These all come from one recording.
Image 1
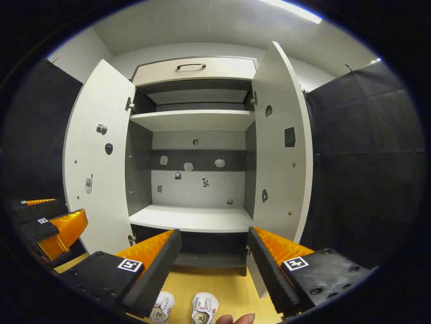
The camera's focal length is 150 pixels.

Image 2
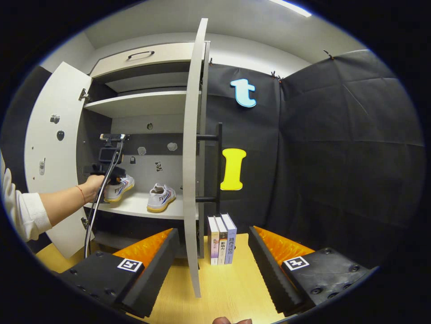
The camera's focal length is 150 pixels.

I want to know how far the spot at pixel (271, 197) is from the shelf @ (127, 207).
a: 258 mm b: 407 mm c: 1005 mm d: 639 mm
c
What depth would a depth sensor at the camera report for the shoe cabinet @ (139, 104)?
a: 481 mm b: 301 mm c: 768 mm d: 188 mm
a
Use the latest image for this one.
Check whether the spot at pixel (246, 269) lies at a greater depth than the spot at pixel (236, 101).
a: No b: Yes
a
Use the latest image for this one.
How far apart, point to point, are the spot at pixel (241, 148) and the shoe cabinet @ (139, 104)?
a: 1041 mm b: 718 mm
b
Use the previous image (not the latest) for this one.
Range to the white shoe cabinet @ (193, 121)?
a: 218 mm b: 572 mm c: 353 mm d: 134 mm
b
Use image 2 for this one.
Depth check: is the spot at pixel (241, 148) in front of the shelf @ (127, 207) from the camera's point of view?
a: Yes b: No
b
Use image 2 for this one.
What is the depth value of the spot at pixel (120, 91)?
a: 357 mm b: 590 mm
b
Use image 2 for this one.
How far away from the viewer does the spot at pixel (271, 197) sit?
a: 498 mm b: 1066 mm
b
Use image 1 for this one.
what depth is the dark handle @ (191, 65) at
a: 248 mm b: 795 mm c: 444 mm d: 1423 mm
c
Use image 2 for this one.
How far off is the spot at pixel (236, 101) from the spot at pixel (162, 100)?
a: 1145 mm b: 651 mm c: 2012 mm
b
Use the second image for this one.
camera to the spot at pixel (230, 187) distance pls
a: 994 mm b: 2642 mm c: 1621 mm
a
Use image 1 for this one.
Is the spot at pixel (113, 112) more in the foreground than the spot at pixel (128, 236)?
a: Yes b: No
a
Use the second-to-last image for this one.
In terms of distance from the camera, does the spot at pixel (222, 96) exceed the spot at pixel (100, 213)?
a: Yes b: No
a
